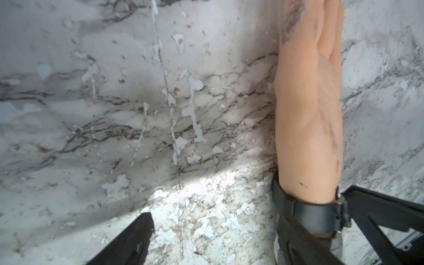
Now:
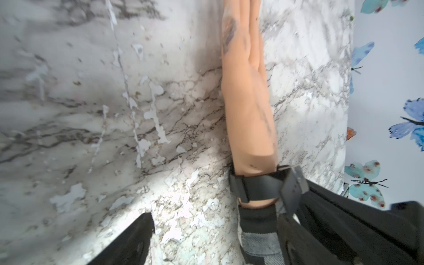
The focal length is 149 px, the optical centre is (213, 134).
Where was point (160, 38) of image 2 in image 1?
[202, 24]
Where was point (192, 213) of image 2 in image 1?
[224, 214]
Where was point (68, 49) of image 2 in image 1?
[113, 47]
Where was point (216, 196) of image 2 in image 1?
[252, 201]
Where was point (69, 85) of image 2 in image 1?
[114, 83]
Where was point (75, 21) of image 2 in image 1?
[119, 16]
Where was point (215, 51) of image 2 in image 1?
[268, 32]
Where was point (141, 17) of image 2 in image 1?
[183, 1]
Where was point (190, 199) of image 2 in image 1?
[224, 201]
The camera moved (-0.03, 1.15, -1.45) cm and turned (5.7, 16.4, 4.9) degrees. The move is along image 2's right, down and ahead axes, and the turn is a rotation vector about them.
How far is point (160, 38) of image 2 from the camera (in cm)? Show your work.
Same point in image 1: (202, 24)
Lens distortion: small, but non-square pixels can throw off triangulation
Estimated depth: about 10.6 cm
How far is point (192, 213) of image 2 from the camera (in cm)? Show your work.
Same point in image 1: (224, 214)
Lens distortion: small, but non-square pixels can throw off triangulation
Estimated depth: about 13.8 cm
